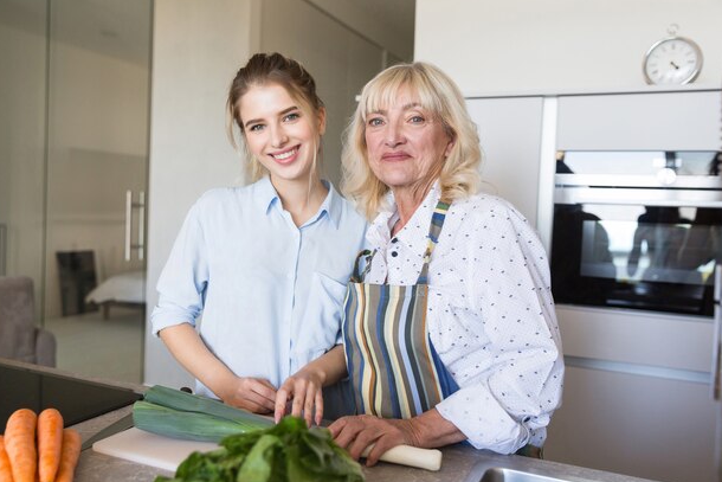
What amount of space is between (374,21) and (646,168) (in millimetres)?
3095

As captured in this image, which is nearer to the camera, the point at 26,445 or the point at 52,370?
the point at 26,445

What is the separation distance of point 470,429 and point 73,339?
307cm

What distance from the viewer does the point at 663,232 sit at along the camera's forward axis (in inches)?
91.4

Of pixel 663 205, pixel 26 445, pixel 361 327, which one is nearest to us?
pixel 26 445

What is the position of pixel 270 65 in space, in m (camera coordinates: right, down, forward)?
(-0.19, -0.37, 1.35)

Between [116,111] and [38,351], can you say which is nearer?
[38,351]

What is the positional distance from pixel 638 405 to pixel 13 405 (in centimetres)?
205

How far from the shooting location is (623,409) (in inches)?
92.8

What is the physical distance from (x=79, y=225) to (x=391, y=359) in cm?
279

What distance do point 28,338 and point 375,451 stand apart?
2373 mm

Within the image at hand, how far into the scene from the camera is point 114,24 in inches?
140

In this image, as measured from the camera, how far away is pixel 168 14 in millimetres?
3624

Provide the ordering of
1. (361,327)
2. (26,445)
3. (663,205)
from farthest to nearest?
(663,205) > (361,327) > (26,445)

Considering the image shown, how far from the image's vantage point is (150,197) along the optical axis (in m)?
3.72

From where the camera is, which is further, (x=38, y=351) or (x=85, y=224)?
(x=85, y=224)

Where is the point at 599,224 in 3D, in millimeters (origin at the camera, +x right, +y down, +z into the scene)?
(903, -63, 2415)

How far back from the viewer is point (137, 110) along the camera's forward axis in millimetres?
3665

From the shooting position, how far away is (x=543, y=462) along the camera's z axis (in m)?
0.98

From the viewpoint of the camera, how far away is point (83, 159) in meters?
3.45

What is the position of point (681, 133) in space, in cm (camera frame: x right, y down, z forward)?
(113, -38, 225)

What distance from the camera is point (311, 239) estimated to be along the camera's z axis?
1388mm

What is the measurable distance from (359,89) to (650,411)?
124 inches
